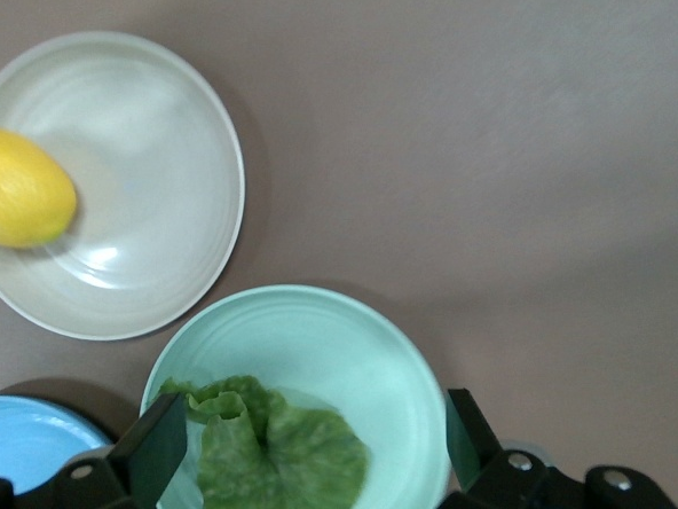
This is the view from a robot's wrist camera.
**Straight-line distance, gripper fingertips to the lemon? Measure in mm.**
230mm

